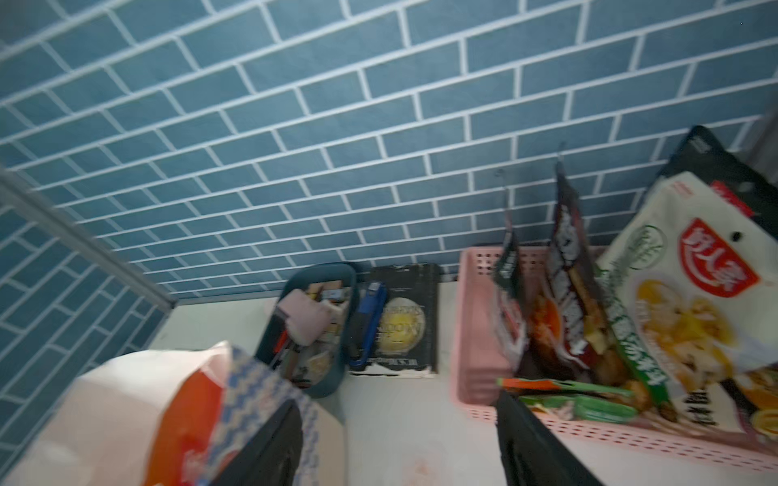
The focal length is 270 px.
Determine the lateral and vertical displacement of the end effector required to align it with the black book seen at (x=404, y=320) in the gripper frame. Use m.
right: 0.018 meters, then down: 0.248 meters
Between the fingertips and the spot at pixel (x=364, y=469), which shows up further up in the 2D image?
the fingertips
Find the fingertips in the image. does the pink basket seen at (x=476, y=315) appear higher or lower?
higher
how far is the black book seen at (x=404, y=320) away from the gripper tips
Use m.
0.424 meters
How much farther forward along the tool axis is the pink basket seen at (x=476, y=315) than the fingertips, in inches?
13.2 inches
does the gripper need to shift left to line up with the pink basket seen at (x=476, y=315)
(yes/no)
no
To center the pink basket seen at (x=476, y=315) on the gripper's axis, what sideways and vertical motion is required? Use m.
right: 0.149 meters, then down: 0.231 meters
